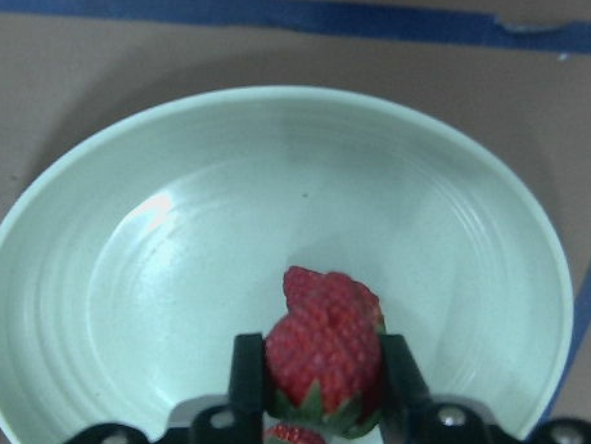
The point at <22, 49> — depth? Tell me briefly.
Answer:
Close to 17 cm.
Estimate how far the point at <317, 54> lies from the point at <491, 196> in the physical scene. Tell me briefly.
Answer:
They're about 7 cm apart.
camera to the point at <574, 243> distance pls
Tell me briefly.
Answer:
Somewhere near 22 cm.
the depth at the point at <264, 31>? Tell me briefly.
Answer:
It's 17 cm away.
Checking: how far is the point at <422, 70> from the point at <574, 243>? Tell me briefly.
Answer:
9 cm
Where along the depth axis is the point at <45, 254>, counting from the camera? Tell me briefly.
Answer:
Estimated at 18 cm.
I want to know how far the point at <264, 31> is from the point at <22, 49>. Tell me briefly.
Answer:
I'd say 7 cm.
